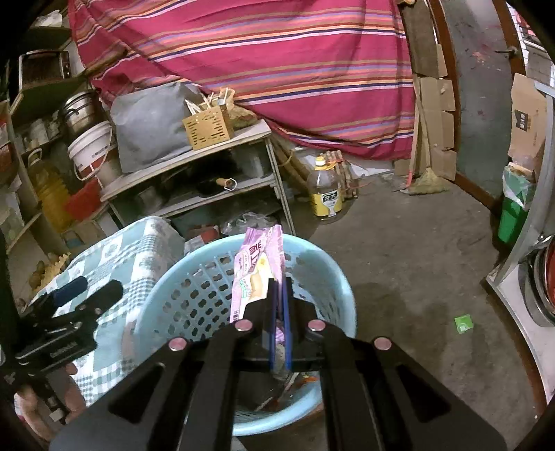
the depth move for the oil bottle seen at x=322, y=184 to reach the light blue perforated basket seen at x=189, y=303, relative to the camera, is closer
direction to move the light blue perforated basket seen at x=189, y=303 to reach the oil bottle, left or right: right
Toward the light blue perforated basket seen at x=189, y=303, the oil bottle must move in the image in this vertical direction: down.
